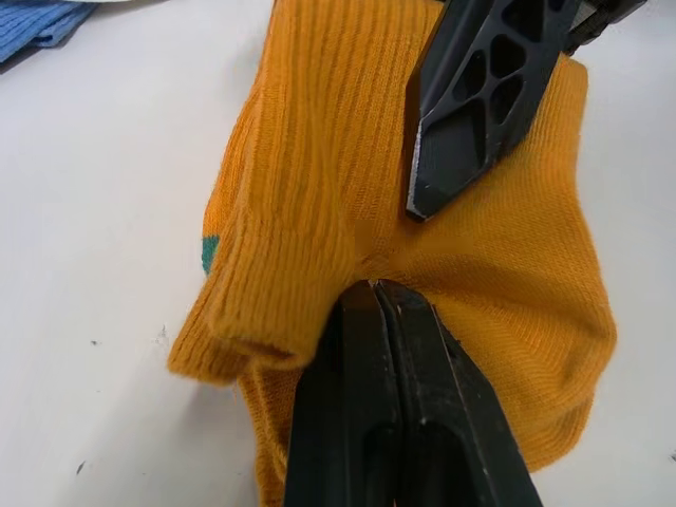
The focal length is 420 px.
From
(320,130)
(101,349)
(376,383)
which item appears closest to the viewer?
(376,383)

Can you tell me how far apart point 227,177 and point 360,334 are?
4.9cm

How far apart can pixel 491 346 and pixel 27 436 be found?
0.344 feet

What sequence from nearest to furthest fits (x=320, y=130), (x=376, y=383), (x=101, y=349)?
(x=376, y=383)
(x=320, y=130)
(x=101, y=349)

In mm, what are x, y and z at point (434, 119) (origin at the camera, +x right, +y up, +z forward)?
(20, 28, 87)

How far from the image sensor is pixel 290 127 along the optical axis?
73mm

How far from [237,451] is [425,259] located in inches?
2.39

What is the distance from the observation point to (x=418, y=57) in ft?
0.299

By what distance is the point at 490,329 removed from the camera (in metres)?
0.094

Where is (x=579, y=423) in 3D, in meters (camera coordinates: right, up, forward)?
(0.052, -0.036, 0.088)

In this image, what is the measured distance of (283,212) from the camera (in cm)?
6.4

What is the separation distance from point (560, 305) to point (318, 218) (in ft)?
0.192

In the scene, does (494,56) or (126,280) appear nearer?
(494,56)

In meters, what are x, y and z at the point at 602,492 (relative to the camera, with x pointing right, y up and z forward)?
(0.057, -0.052, 0.089)

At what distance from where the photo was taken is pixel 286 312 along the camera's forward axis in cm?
6.0

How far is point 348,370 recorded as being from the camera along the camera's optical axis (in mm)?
61

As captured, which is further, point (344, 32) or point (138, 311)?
point (138, 311)

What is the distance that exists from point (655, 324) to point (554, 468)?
50 millimetres

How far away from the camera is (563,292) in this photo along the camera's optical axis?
9.0 centimetres

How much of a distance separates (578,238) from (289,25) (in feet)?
0.252

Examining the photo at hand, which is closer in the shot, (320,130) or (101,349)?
(320,130)

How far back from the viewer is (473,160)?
0.092 m

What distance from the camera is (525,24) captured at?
0.084 metres
